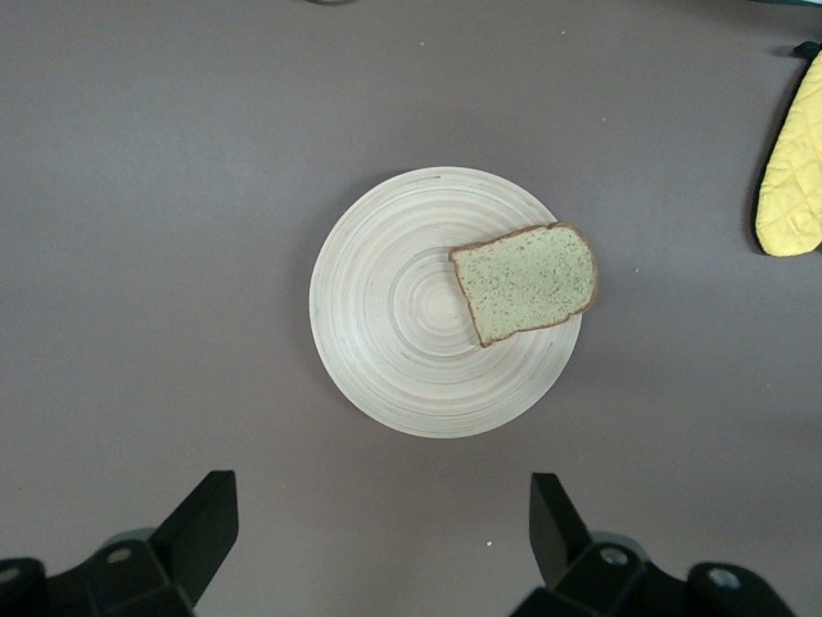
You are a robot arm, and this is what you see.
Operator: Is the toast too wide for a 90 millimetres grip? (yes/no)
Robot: yes
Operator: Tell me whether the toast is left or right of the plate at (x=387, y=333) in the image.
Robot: right
